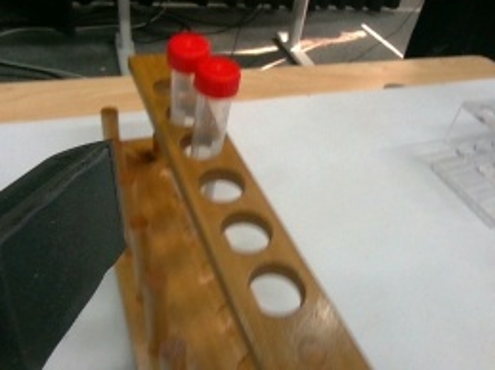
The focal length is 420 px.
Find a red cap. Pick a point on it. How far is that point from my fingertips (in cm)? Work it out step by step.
Where the fingertips would meet: at (320, 169), depth ~ 11.4 cm
Red cap: at (218, 69), depth ~ 19.1 cm
Ahead = object depth - fingertip depth = 19.1 - 11.4 = 7.7 cm
Right of the fingertips ~ -4.0 cm
Down from the fingertips ~ -4.1 cm
Distance = sqrt(ahead**2 + right**2 + down**2) = sqrt(7.7**2 + (-4.0)**2 + (-4.1)**2) = 9.6 cm
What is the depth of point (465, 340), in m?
0.251
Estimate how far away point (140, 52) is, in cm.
169.6
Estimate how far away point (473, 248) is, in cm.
31.4
